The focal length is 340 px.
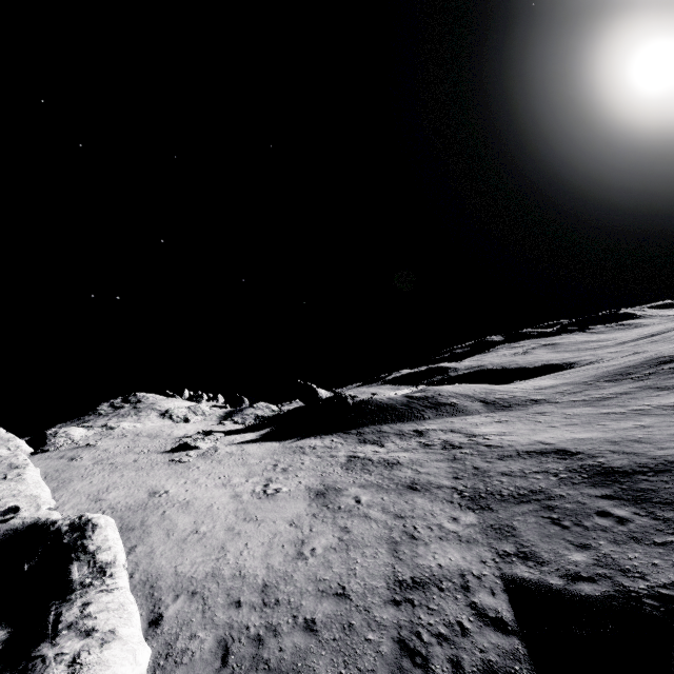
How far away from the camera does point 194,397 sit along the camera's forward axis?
50125 mm

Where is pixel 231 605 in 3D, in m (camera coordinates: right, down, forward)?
(-2.78, 7.03, 8.84)

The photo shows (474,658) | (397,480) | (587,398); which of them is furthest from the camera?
(587,398)

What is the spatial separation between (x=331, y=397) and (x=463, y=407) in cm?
1356

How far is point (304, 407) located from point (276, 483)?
21291 mm

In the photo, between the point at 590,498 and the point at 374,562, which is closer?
the point at 374,562

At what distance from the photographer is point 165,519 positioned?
14.2 meters

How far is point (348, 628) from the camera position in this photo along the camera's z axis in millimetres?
7496

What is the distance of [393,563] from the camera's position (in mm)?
9367

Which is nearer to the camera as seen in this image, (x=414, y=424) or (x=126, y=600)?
(x=126, y=600)

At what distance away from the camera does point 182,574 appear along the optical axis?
10312 millimetres

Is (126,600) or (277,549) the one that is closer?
(126,600)

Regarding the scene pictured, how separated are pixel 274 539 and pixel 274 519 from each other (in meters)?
1.60

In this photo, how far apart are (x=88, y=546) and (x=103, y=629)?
4.00 m

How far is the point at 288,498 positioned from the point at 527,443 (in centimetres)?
1234

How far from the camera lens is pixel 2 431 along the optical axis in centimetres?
2844

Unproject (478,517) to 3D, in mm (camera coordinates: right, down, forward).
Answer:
(4676, 5962, 11125)

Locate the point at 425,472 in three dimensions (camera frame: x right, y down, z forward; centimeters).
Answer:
(435, 662, 1648)

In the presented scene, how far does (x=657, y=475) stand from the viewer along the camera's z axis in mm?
10266

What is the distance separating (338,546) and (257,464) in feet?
40.9

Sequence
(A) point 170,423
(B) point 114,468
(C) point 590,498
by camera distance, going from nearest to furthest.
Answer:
(C) point 590,498, (B) point 114,468, (A) point 170,423

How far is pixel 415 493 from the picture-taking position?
13.9m

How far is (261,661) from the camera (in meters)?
7.11
